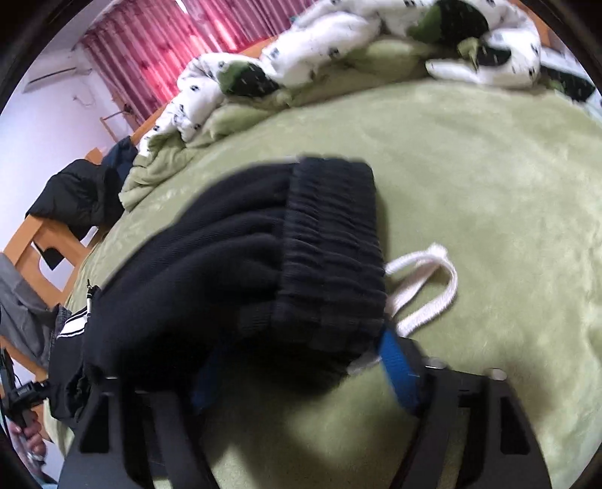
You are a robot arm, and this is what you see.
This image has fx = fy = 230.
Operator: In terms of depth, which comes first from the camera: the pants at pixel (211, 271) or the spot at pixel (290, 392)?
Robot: pants at pixel (211, 271)
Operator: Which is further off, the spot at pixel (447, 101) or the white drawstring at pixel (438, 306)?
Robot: spot at pixel (447, 101)
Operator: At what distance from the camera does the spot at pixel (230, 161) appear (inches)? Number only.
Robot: 16.4
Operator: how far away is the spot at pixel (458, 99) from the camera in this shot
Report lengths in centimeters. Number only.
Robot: 24.9
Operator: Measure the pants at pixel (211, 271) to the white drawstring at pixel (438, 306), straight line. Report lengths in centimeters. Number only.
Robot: 11.0
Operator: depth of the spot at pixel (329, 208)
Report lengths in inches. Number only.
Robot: 4.9
